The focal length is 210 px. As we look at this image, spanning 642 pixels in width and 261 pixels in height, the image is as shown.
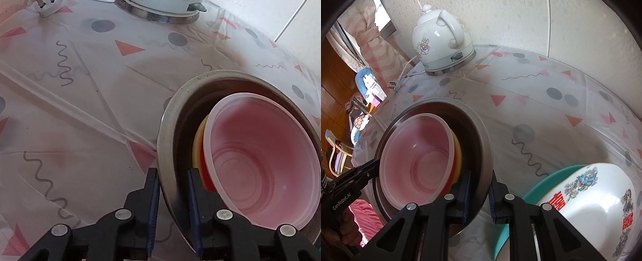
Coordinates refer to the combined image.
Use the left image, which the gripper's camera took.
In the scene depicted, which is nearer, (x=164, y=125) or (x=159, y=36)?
(x=164, y=125)

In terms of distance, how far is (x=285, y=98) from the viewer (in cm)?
18.2

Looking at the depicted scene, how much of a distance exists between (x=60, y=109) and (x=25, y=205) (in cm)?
8.7

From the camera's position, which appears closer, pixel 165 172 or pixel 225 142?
pixel 165 172

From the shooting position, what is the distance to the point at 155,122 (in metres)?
0.189

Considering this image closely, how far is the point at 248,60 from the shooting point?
0.957ft

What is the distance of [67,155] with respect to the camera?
15.0cm

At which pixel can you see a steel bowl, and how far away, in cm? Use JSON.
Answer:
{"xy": [173, 127], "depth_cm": 13.0}

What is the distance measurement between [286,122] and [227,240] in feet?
0.460

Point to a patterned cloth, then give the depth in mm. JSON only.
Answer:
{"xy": [55, 93], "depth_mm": 174}

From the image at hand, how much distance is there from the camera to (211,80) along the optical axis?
16.3 cm

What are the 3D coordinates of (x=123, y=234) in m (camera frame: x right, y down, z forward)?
(-0.015, 0.040, 0.073)

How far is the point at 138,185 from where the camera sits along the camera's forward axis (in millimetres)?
155

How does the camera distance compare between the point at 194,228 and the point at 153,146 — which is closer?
the point at 194,228

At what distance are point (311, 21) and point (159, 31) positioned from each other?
0.339 meters

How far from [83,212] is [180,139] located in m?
0.088

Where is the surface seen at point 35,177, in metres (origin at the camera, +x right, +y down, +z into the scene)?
(-0.095, 0.036, 0.134)

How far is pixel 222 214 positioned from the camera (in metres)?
0.077

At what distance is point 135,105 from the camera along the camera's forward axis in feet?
0.630
